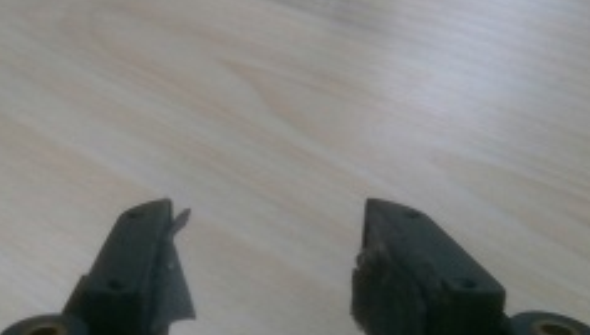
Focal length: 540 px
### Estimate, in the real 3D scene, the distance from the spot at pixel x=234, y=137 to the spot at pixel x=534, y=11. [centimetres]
14.9 centimeters.

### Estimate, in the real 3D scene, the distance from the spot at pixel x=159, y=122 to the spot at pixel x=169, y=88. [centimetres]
1.9 centimeters.

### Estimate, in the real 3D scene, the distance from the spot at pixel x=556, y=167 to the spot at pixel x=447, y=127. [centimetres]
3.6 centimeters.

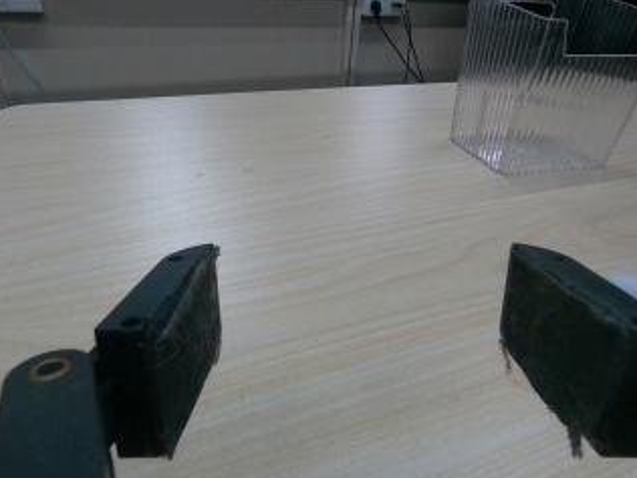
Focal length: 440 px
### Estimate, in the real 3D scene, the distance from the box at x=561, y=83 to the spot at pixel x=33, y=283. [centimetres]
32.3 centimeters.

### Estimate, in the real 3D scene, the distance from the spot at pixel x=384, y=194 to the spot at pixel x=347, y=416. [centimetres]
16.8 centimeters.

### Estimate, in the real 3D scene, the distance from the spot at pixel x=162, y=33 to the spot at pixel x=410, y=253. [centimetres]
142.5 centimeters.

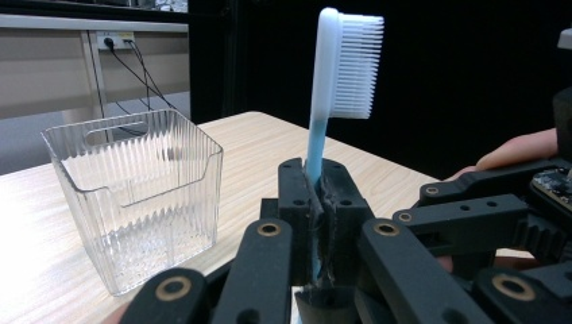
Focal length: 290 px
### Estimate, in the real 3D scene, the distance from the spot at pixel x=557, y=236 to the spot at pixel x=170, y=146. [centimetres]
29.2 centimeters.

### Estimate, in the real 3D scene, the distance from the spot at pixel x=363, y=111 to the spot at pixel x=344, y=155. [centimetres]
40.6 centimeters.

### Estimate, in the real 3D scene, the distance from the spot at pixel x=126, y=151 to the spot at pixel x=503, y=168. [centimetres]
28.9 centimeters.

